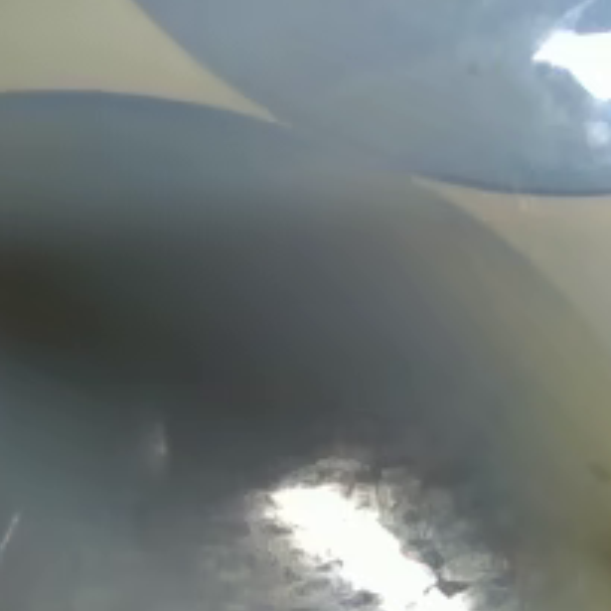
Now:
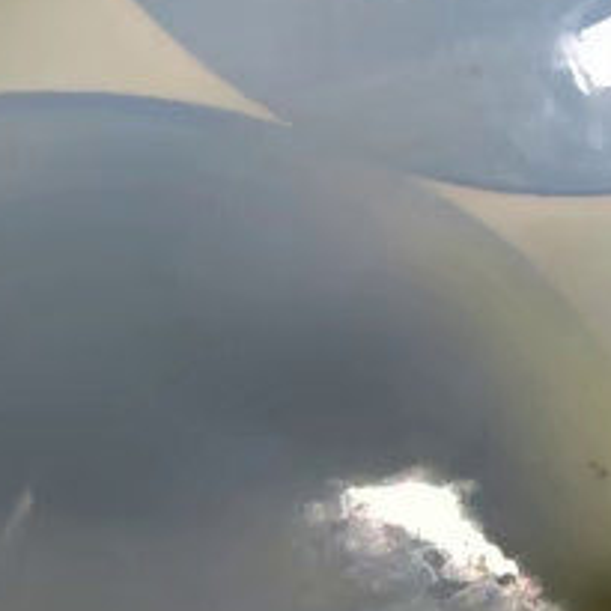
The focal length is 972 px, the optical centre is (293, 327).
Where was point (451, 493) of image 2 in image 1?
moved
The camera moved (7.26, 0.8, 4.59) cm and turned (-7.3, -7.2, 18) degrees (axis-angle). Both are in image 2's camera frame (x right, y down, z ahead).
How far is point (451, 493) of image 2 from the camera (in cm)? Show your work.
Match in image 1: it moved, so can't triangulate
Depth ≈ 7.9 cm
